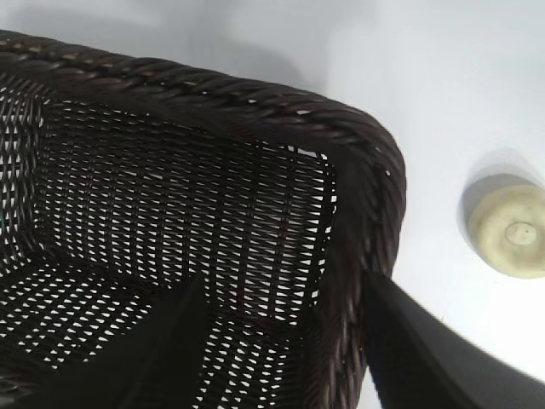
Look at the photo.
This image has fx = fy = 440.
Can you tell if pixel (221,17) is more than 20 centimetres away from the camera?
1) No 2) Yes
2)
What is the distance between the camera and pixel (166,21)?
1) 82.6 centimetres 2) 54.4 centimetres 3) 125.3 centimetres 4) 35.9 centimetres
4)
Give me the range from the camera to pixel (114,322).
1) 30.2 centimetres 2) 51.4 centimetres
1)
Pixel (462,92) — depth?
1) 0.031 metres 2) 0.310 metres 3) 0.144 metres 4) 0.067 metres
2)
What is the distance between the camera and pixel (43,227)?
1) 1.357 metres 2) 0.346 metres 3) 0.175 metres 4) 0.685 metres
2)
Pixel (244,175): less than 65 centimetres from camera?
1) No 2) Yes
2)
